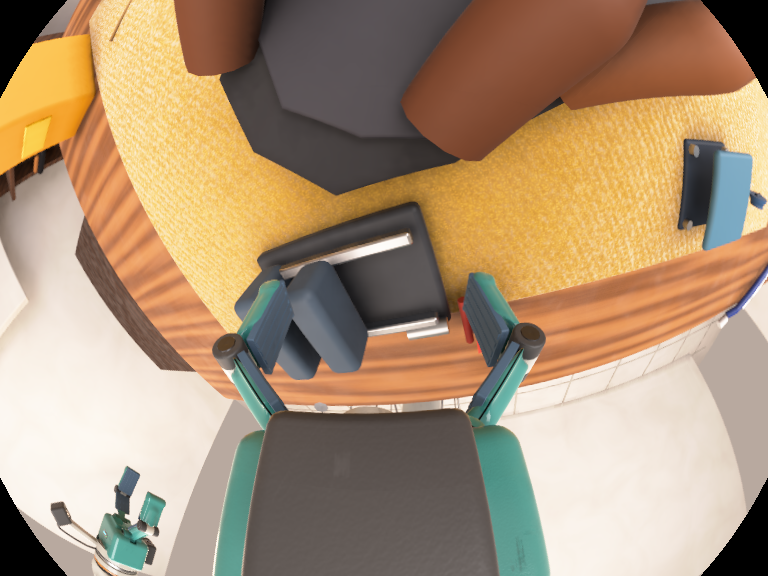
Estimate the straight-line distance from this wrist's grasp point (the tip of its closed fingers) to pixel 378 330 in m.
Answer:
0.104

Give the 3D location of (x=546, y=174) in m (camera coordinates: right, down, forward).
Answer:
(0.122, -0.086, 0.155)

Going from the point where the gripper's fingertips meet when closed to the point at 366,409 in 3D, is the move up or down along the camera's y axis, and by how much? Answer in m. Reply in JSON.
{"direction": "down", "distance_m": 0.016}

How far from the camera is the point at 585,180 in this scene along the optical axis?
5.84 inches

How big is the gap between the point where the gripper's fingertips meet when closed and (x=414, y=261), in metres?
0.075

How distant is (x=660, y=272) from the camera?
178 millimetres

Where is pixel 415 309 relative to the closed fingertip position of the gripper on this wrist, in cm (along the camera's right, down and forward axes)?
(3.2, 1.6, 9.5)

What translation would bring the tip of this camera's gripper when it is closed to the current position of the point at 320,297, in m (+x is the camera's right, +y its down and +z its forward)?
(-0.040, 0.003, 0.036)

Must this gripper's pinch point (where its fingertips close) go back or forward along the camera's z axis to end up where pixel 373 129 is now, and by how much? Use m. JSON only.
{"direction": "back", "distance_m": 0.024}

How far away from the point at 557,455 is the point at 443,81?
2297 millimetres

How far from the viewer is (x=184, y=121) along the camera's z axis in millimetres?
154

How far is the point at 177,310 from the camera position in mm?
333

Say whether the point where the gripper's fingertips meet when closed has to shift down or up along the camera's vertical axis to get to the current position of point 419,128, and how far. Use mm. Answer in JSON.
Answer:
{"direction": "up", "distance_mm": 70}

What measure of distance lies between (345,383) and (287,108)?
1.146 feet

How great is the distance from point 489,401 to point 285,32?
0.189 m

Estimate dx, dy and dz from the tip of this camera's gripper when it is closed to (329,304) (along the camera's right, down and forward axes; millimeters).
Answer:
(-35, 9, 45)

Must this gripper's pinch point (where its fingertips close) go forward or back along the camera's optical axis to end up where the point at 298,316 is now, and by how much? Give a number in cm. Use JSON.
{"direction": "forward", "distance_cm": 3.7}

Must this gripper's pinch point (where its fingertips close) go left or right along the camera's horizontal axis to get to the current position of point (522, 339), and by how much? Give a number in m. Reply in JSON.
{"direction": "right", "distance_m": 0.057}

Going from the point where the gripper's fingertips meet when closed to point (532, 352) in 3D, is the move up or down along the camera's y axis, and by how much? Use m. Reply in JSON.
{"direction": "down", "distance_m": 0.022}

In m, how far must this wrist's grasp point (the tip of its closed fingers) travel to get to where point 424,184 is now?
0.095
